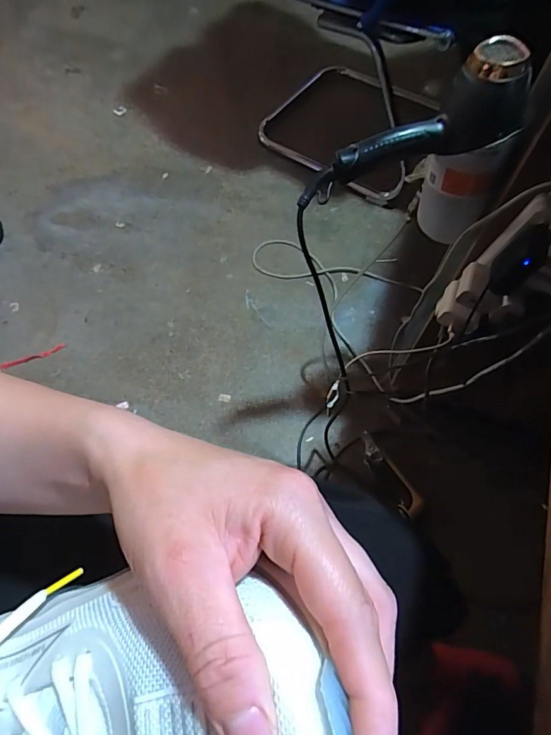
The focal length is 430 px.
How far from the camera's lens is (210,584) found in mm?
145

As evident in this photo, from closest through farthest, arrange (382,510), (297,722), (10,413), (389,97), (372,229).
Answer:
1. (297,722)
2. (10,413)
3. (382,510)
4. (372,229)
5. (389,97)

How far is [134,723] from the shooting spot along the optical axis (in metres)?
0.156

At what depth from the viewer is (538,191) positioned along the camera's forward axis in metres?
0.456

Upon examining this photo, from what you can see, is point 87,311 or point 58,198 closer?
point 87,311

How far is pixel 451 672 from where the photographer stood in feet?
2.429

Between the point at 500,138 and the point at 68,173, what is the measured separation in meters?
1.277

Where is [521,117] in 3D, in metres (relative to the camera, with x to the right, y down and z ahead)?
(0.264, -0.269, 0.463)

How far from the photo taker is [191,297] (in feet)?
3.770

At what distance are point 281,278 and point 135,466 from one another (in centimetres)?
104.0

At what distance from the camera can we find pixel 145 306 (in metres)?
1.118

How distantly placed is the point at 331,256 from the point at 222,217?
349mm

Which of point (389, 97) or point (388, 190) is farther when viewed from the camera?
point (389, 97)

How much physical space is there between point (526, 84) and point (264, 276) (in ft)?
2.617

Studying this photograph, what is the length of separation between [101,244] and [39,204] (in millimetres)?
284

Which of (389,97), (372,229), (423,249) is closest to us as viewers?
(423,249)

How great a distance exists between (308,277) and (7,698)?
1070 mm

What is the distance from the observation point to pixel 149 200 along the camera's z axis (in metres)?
1.266

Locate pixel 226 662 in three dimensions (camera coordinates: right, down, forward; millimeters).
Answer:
(-15, 91, 133)

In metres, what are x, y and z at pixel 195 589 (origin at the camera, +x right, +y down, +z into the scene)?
(-0.026, 0.073, 0.142)

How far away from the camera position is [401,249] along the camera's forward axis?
3.807 ft

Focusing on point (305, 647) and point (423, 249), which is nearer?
point (305, 647)

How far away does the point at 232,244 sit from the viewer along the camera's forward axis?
123.0 cm
